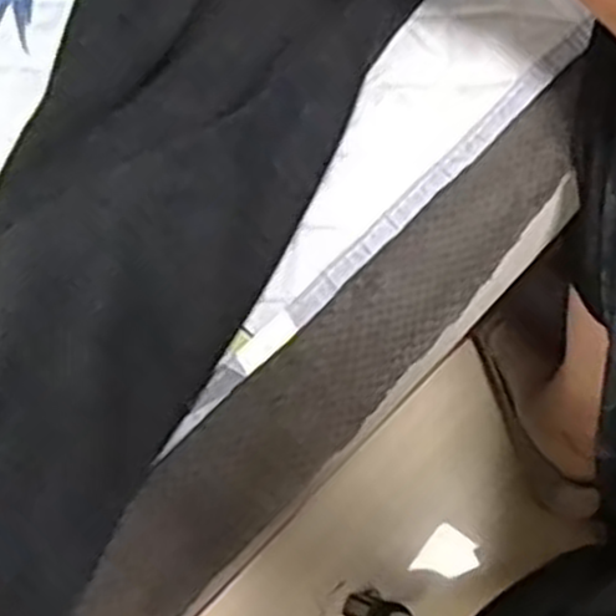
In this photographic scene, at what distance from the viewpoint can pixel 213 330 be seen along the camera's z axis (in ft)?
1.480

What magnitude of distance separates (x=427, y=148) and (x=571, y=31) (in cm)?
9.5

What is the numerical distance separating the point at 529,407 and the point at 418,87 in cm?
35.2

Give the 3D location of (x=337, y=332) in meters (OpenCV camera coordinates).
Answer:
(0.016, 0.013, 0.488)

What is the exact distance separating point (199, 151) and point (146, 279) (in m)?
0.063

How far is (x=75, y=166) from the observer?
46.8 cm

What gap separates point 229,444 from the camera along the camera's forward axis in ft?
1.541

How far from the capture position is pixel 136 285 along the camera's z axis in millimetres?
445

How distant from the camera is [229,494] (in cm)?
47.7

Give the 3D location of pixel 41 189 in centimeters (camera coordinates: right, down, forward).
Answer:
(-12.2, -5.4, 46.5)

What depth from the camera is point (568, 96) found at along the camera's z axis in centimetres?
50.1

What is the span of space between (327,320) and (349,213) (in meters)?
0.054

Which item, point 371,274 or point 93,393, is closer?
point 93,393

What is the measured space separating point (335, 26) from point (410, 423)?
46.1cm

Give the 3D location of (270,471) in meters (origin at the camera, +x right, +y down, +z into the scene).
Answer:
(-0.018, 0.080, 0.480)

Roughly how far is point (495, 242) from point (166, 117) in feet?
0.577

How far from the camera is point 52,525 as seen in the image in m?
0.431

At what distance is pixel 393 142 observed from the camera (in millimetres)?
491

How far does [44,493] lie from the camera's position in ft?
1.395
